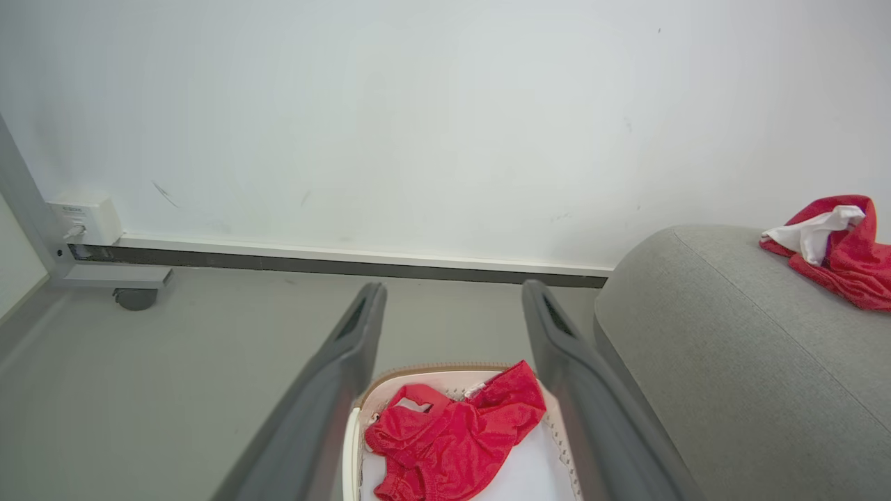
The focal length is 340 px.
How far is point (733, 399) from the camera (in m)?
0.416
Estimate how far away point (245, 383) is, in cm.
55.8
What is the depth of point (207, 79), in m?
0.547
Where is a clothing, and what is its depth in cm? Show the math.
Position in the image: (443, 446)
Endpoints: (379, 454), (539, 421)
Apparent size = sqrt((539 - 379)^2 + (454 - 421)^2) = 163 px
True size ≈ 22.6 cm
Depth = focal length * true size / apparent size = 340 * 22.6 / 163 = 47.1 cm
